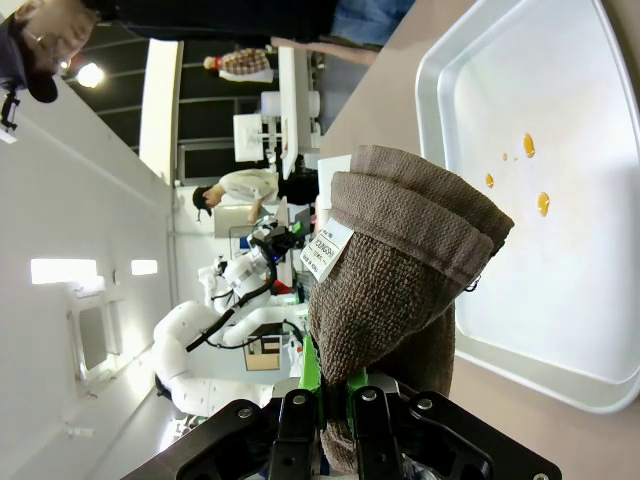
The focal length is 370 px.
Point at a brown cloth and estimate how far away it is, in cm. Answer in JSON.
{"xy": [427, 232], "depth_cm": 10.5}
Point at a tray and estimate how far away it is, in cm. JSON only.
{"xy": [534, 69], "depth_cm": 25.2}
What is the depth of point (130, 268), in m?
3.776
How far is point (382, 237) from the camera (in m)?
0.109
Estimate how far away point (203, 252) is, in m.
5.709
